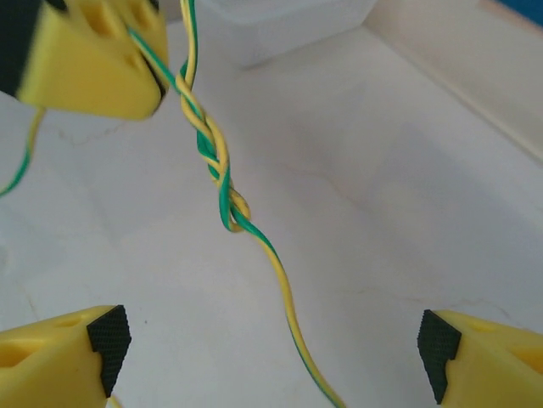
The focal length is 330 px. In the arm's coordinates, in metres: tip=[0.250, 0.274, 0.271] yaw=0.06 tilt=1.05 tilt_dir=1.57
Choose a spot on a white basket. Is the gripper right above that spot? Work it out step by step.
White basket: pixel (253, 31)
Going straight down, the gripper lands at: (244, 389)
Offset right in the picture ≈ -0.013 m, after correcting for the viewing angle (in raw pixels, the point is right of the landing spot)
Offset up in the picture ≈ 0.418 m
Picture right, in the arm's axes = (cos(yaw), sin(yaw)) = (cos(0.06), sin(0.06)) = (0.998, 0.060)
Picture up, in the arm's axes = (-sin(yaw), cos(yaw)) = (-0.060, 0.998)
Move = offset right × picture right + offset up × picture up = -0.013 × (0.998, 0.060) + 0.418 × (-0.060, 0.998) = (-0.038, 0.416) m
Target = tip + move = (0.250, 0.274) + (-0.038, 0.416) = (0.212, 0.690) m
Distance to move = √((-0.038)² + 0.416²) = 0.418 m
Lined up (within 0.02 m)? 0.418 ≥ 0.02, so no
